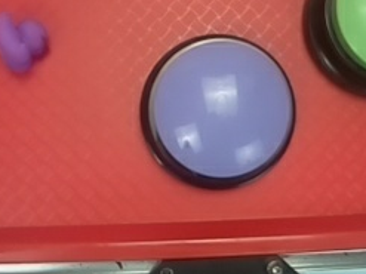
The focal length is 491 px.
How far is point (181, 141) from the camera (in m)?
0.255
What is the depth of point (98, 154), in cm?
28.2
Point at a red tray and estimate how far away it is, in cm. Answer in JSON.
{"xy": [184, 227], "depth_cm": 27.9}
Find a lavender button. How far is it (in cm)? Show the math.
Location: (218, 107)
Endpoints: (145, 112), (294, 112)
Apparent size = 294 - 145 = 149 px
Real size ≈ 7.8 cm
Distance = focal length * real size / apparent size = 491 * 7.8 / 149 = 25.7 cm
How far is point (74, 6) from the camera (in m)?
0.286
